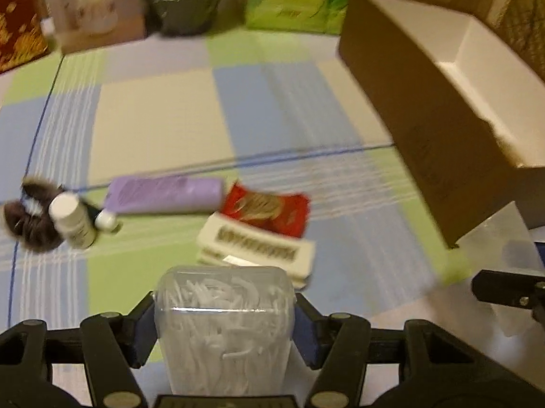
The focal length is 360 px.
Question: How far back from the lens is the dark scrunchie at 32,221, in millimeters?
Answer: Close to 266 mm.

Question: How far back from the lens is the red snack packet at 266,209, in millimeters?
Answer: Close to 280 mm.

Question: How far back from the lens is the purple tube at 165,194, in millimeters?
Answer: Close to 296 mm.

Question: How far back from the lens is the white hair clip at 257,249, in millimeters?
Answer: Close to 258 mm.

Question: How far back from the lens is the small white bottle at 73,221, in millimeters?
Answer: Close to 255 mm.

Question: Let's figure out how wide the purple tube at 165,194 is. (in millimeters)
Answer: Something like 33 mm.

